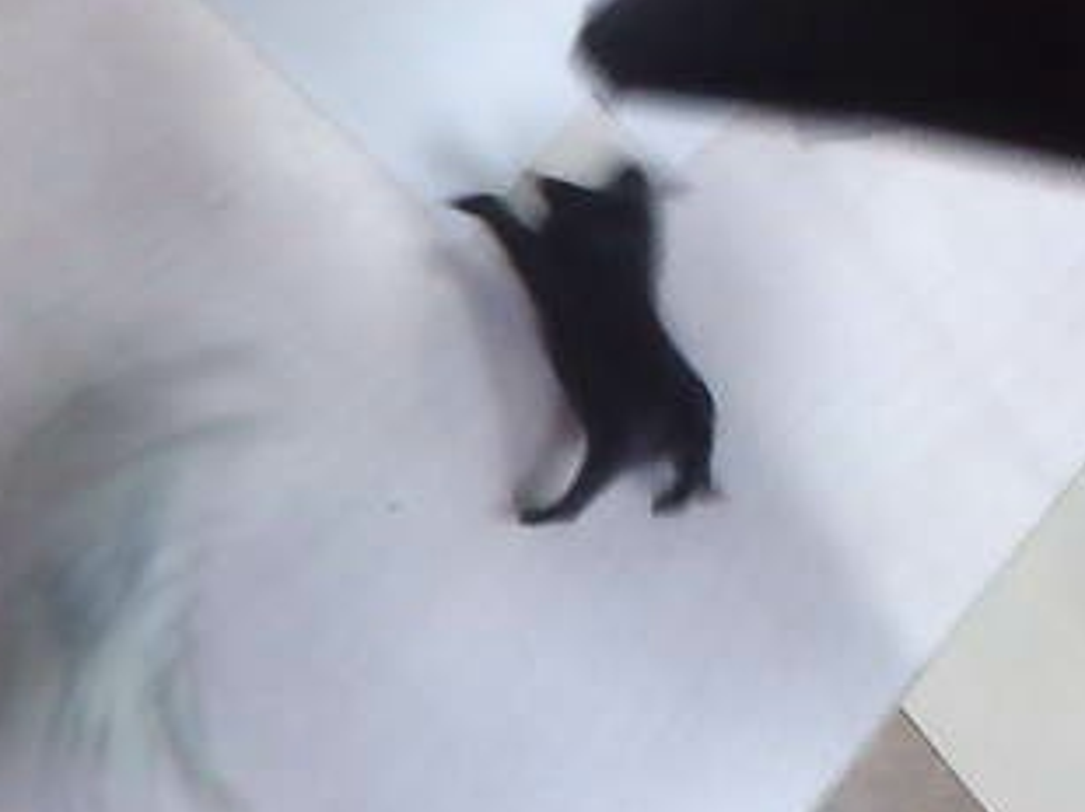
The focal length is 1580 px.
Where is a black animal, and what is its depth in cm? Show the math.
Pixel: (586, 264)
Edges: (556, 180), (619, 471)
Apparent size = sqrt((619 - 556)^2 + (471 - 180)^2) = 298 px
Actual size ≈ 4.9 cm
Distance = focal length * actual size / apparent size = 1580 * 4.9 / 298 = 26.0 cm
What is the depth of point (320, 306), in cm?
23.8
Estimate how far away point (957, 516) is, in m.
0.283
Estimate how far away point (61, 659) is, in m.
0.213
